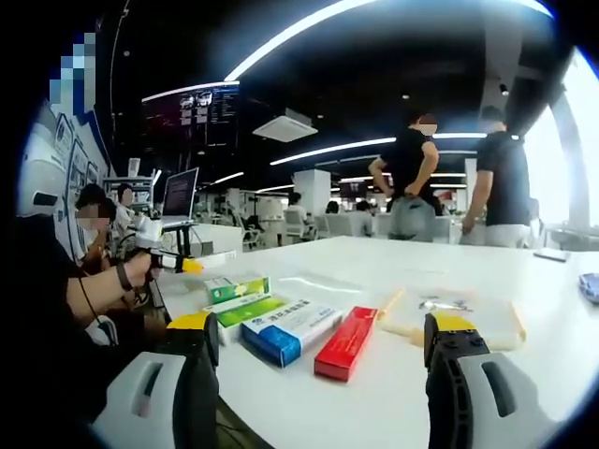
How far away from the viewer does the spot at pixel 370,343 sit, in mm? 226 millimetres
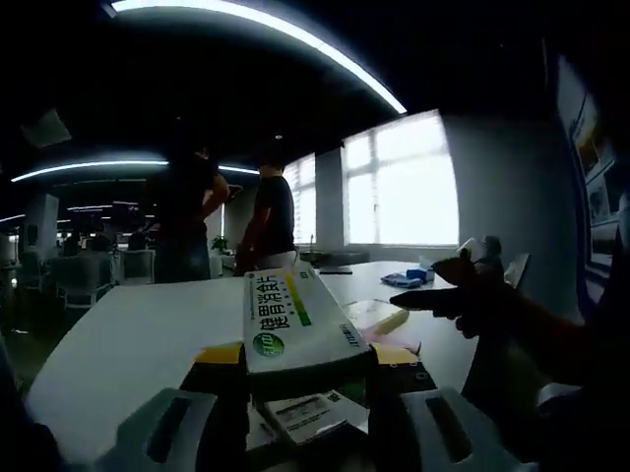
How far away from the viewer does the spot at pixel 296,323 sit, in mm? 116 millimetres
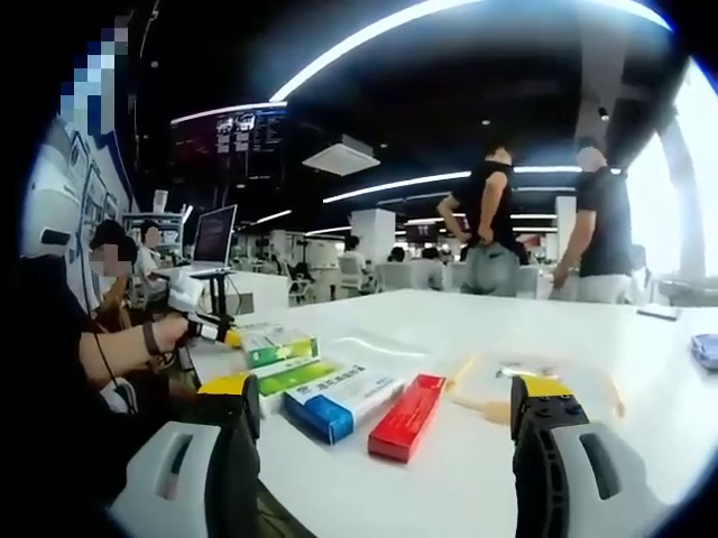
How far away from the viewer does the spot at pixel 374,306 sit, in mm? 901 millimetres
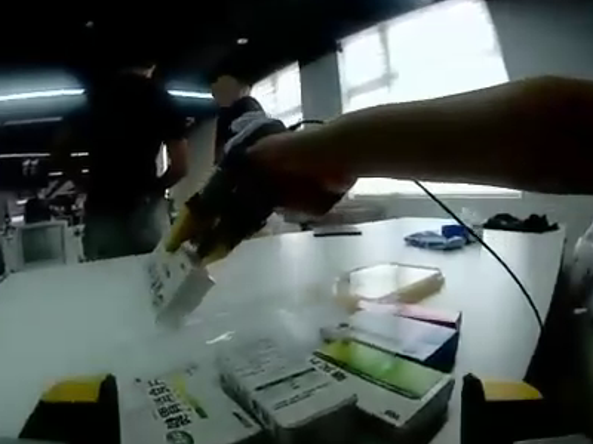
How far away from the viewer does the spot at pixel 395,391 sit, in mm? 196 millimetres
